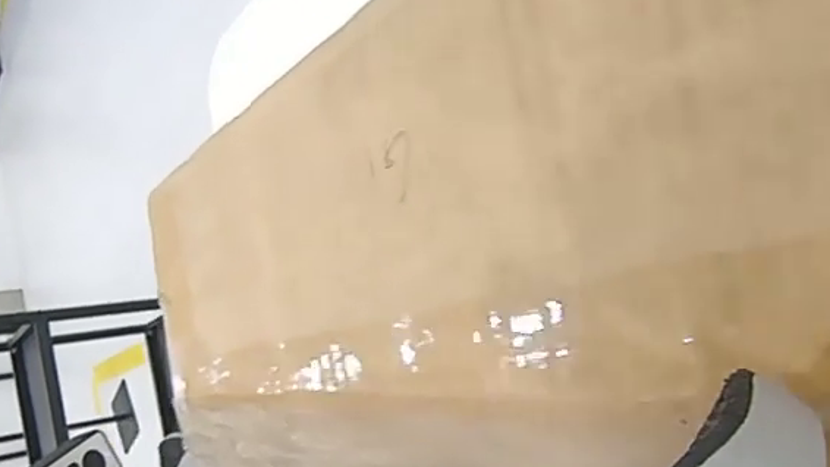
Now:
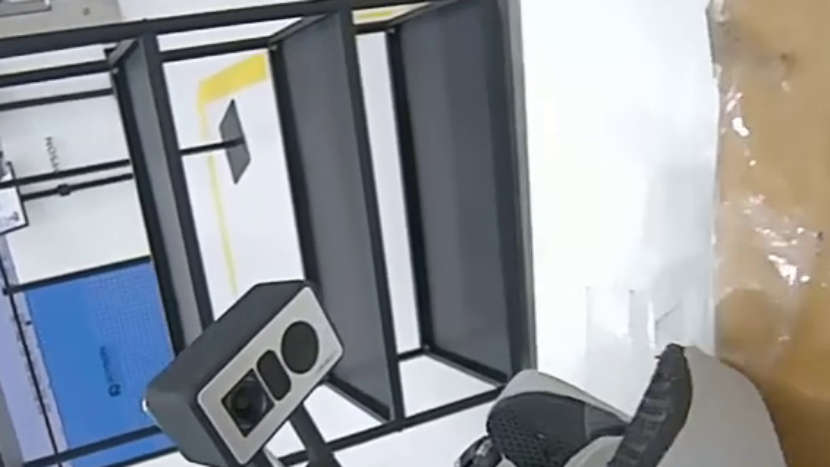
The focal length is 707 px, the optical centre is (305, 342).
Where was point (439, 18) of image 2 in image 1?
hidden
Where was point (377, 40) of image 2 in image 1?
hidden
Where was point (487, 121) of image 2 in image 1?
hidden
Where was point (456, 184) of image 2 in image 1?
hidden
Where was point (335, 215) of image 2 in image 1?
out of view
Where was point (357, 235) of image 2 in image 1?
out of view
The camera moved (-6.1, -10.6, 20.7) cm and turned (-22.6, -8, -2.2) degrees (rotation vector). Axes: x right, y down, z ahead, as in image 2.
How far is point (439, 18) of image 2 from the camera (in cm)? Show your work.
In image 1: hidden, so can't triangulate
Depth ≈ 139.9 cm
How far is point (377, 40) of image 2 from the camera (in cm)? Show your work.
In image 1: hidden, so can't triangulate
Depth ≈ 163.3 cm
